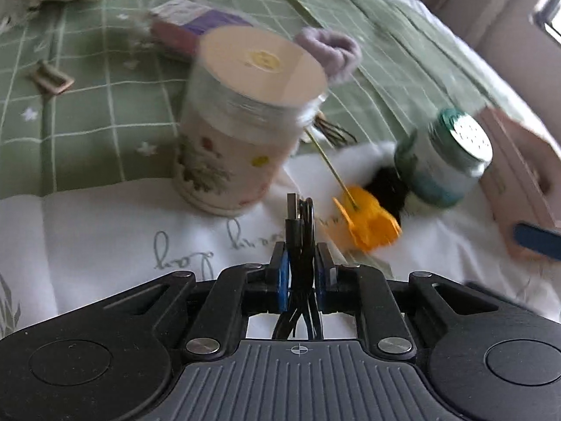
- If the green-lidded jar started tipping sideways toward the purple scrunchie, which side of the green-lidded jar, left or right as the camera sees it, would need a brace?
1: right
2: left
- 2
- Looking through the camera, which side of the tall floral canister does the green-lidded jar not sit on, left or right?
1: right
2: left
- 2
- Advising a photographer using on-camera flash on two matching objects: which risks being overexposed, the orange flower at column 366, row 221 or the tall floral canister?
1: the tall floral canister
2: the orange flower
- 1
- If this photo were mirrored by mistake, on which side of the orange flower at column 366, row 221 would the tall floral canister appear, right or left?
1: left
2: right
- 2
